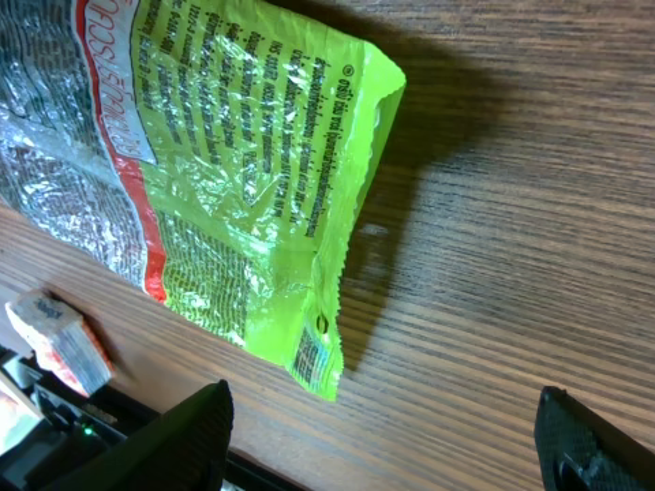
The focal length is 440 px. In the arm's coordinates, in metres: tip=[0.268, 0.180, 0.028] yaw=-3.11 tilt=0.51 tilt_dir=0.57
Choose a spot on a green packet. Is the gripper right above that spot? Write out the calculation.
Green packet: at (176, 122)
Where the gripper would land: (448, 284)
Gap right in the picture ≈ -0.063 m
Gap up in the picture ≈ 0.044 m
Picture right, in the arm's axes = (cos(yaw), sin(yaw)) = (cos(-3.11), sin(-3.11)) = (-1.000, -0.032)
Picture up, in the arm's axes = (-sin(yaw), cos(yaw)) = (0.032, -1.000)
Move = gap right * picture right + gap up * picture up = -0.063 * (-1.000, -0.032) + 0.044 * (0.032, -1.000) = (0.064, -0.042) m
Target = tip + move = (0.268, 0.180) + (0.064, -0.042) = (0.332, 0.138) m
Distance to move = sqrt(0.064^2 + (-0.042)^2) = 0.077 m
Lined up (within 0.02 m)? 0.077 >= 0.02, so no
